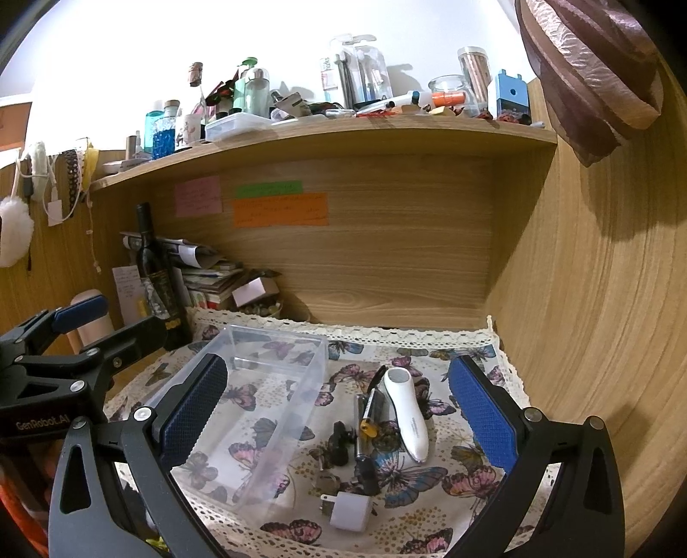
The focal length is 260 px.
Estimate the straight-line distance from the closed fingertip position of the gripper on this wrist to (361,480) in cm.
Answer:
18.7

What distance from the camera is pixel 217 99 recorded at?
0.369 metres

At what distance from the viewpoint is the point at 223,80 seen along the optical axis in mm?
365

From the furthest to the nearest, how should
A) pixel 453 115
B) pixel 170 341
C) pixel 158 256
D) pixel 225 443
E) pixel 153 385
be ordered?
pixel 170 341
pixel 158 256
pixel 153 385
pixel 225 443
pixel 453 115

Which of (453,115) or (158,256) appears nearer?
(453,115)

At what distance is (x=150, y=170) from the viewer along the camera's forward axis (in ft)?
0.968

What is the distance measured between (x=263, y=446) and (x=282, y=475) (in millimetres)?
48

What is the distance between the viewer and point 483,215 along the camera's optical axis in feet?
1.376

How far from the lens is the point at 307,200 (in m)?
0.482

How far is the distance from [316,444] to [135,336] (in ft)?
0.783

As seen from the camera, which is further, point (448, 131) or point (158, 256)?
point (158, 256)

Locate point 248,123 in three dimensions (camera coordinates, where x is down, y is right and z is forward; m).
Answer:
(-0.175, -0.095, 0.238)

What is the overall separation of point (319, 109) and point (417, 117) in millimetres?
109

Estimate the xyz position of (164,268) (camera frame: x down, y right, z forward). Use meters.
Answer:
(-0.030, -0.313, 0.412)

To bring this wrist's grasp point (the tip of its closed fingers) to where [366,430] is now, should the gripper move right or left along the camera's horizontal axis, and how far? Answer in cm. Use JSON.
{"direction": "right", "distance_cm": 3.3}

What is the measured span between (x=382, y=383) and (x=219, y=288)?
33.8cm

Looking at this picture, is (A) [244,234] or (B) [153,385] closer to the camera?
(B) [153,385]

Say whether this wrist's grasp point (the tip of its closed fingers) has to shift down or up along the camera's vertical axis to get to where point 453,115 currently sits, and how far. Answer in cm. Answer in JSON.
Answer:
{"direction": "up", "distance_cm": 21.3}

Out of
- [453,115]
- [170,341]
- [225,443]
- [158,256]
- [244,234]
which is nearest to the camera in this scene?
[453,115]

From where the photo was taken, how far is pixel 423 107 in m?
0.223

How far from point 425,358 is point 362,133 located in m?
0.346

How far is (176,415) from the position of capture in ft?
0.209

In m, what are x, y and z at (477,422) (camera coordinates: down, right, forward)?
(0.049, 0.051, 0.076)

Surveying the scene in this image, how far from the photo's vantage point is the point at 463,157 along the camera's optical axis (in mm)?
389

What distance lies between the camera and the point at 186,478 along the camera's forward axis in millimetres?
198

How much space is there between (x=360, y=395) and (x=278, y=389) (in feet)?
0.387

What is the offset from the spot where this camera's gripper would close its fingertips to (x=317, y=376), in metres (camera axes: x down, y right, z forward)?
(0.084, -0.027, 0.207)
